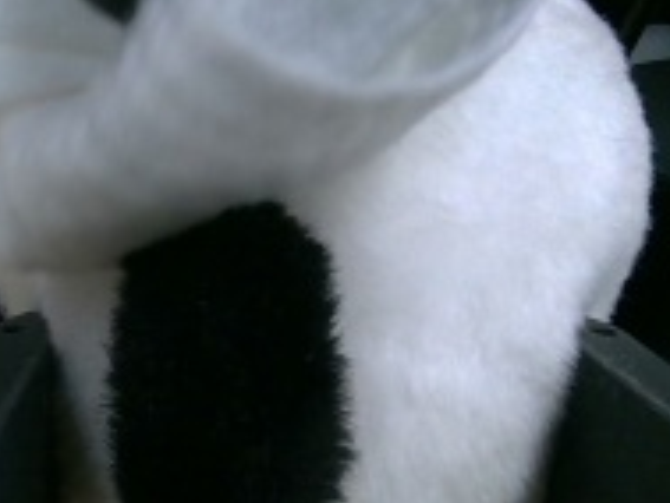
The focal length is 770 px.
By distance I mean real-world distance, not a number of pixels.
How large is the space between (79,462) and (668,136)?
374 millimetres

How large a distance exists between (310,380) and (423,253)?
0.056 feet

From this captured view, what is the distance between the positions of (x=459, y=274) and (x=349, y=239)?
1.2 cm

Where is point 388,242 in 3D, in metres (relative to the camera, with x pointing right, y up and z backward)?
(0.005, 0.001, -0.078)

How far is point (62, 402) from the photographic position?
84 millimetres

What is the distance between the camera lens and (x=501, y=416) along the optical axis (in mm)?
80

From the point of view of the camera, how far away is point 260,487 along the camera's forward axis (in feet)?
0.249

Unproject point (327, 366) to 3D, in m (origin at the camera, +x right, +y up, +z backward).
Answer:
(-0.001, -0.011, -0.076)

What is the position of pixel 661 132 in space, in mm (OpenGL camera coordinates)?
(155, 56, -398)

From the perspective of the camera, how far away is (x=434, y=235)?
3.14 inches

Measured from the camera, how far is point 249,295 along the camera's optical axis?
0.247 feet

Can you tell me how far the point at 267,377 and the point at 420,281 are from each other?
18 millimetres

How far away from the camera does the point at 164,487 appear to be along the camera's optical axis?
0.254 feet

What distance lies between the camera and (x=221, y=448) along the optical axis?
3.00 inches

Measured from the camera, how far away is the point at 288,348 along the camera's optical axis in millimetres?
76

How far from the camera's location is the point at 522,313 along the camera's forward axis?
83 millimetres
